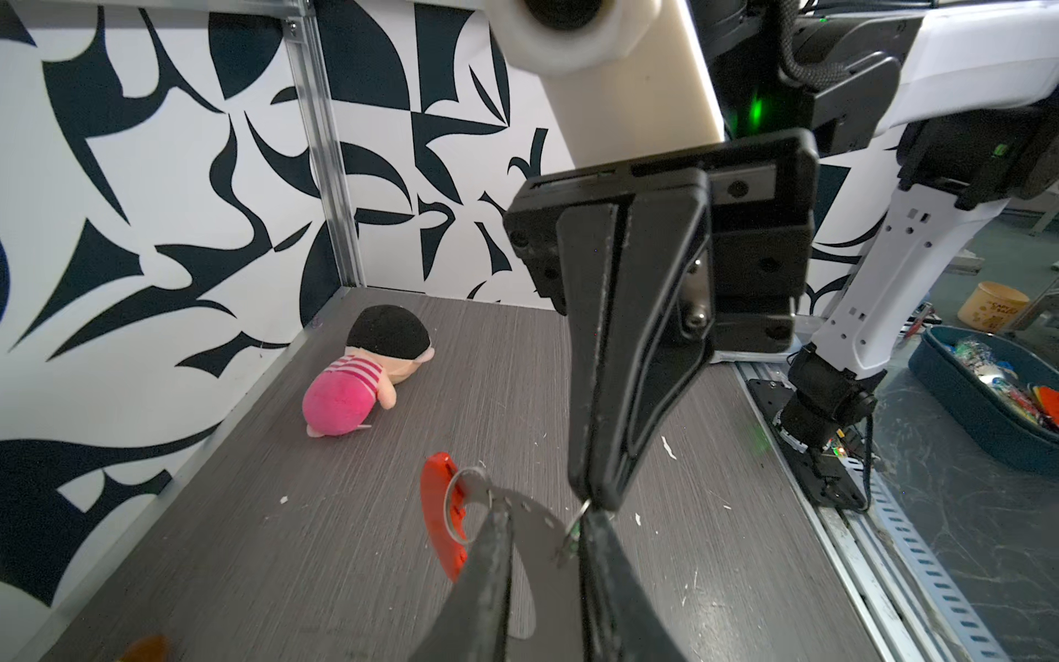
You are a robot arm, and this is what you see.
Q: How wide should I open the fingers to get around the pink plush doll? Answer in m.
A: 0.087 m
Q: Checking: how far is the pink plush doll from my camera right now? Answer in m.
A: 0.498 m
